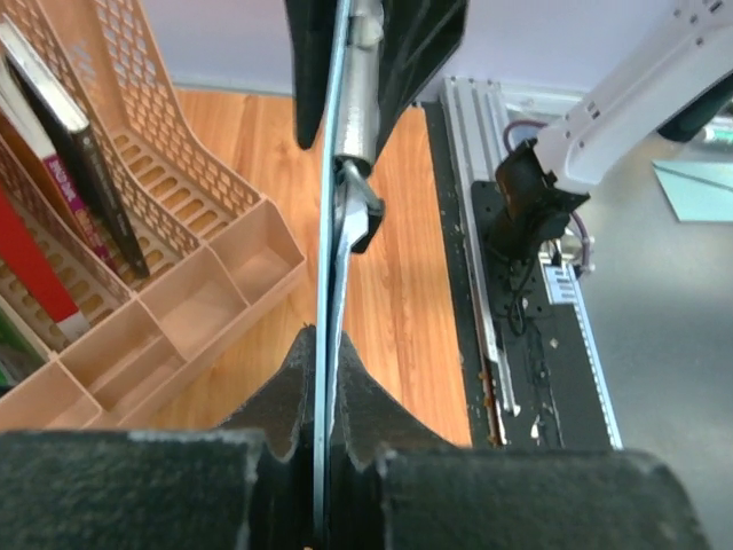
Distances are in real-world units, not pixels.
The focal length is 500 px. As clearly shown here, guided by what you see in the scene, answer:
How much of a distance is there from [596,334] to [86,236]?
55.4 centimetres

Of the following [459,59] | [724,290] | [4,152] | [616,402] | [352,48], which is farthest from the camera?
[459,59]

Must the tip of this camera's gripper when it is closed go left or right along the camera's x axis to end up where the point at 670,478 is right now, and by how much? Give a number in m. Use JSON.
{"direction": "right", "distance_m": 0.034}

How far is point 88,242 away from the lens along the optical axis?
43.5cm

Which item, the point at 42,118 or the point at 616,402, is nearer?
the point at 42,118

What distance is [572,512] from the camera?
0.107 feet

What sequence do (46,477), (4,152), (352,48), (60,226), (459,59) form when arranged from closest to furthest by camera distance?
(46,477) < (352,48) < (4,152) < (60,226) < (459,59)

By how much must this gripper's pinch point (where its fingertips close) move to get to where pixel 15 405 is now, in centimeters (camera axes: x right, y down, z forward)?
(-26.9, 8.6, 22.4)

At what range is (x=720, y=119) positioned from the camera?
82.6 centimetres

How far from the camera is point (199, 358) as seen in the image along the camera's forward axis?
45.8 cm

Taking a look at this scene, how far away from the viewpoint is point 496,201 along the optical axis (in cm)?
65.8

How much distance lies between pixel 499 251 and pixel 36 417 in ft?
1.689

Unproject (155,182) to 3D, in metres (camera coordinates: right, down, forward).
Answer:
(-0.259, -0.113, 0.588)

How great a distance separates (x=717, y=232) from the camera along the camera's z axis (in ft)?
2.345

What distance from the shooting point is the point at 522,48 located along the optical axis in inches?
29.63

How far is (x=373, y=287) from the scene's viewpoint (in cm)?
57.4

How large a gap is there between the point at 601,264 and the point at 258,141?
18.58 inches

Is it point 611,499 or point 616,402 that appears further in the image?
point 616,402

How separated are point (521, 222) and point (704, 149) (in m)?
0.448

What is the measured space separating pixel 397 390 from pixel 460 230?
0.793ft

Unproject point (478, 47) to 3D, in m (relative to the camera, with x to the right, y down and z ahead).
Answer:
(0.164, -0.338, 0.750)

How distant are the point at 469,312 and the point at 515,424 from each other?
13.3cm

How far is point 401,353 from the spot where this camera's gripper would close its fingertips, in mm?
398

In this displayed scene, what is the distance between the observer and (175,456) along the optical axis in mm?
32

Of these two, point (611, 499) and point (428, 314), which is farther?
point (428, 314)

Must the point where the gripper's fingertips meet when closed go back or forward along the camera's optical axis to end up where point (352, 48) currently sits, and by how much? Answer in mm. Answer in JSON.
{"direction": "back", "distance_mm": 36}

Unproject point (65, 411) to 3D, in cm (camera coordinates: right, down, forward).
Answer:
(-28.3, 12.9, 44.2)
